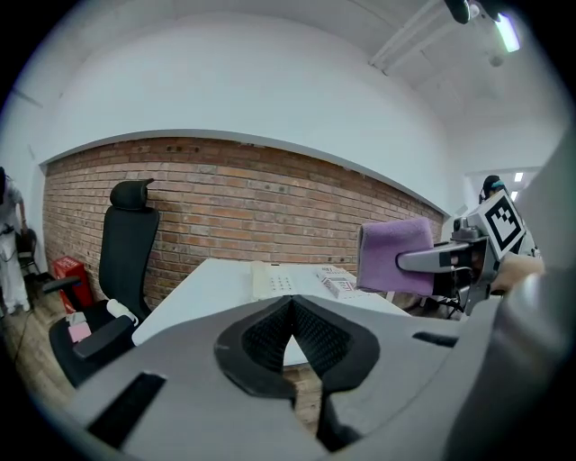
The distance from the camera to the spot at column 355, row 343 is 42 mm.
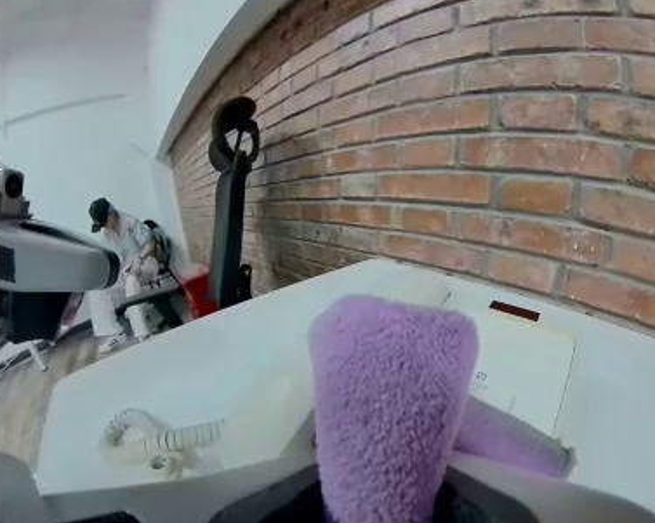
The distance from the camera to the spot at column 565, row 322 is 253 mm.
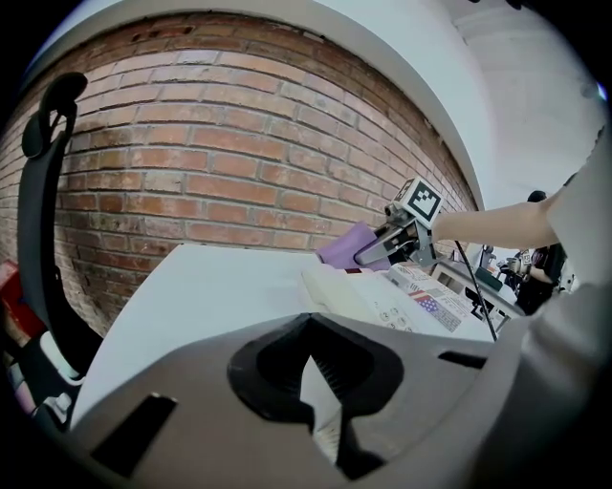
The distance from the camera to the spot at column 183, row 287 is 198 mm.
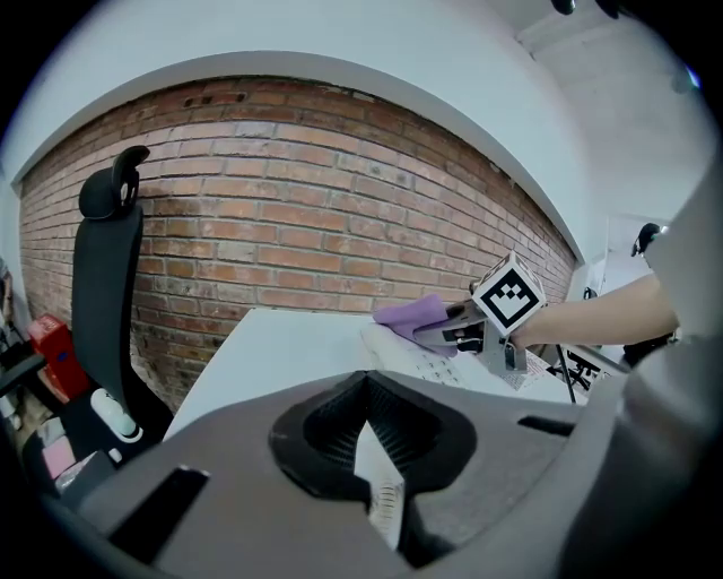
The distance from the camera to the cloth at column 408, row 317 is 280 mm.
